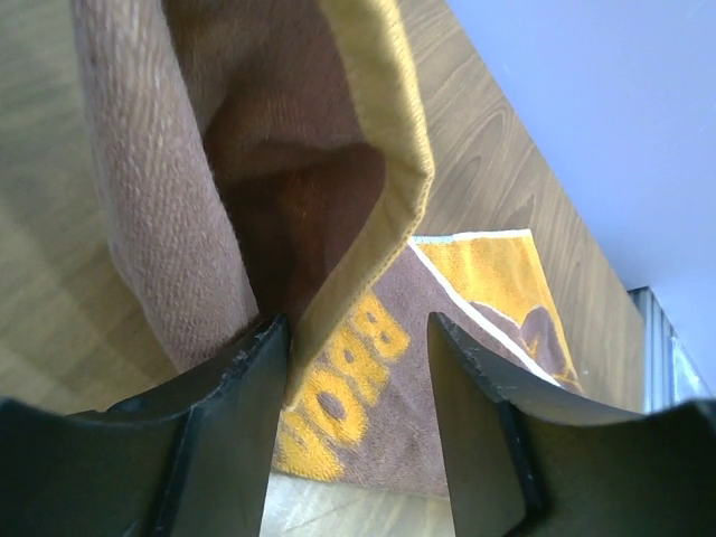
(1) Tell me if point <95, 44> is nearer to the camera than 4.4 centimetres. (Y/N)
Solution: N
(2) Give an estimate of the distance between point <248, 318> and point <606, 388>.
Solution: 39.2 centimetres
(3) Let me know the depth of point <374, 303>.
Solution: 22.9 centimetres
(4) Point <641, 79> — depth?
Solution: 45.3 centimetres
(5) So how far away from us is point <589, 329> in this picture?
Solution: 42.0 centimetres
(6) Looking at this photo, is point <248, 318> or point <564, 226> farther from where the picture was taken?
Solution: point <564, 226>
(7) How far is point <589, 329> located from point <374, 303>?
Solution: 29.1 centimetres
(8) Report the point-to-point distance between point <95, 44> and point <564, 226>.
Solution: 46.4 centimetres
